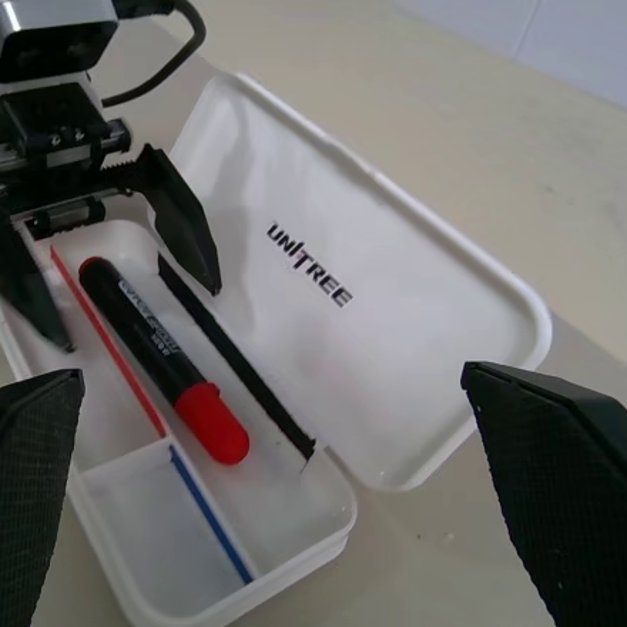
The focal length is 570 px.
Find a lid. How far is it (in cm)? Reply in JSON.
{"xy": [356, 299], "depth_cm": 23.1}
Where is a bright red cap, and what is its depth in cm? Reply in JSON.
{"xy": [201, 409], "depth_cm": 23.6}
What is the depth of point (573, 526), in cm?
7.1
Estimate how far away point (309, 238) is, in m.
0.247
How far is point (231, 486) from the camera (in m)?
0.227
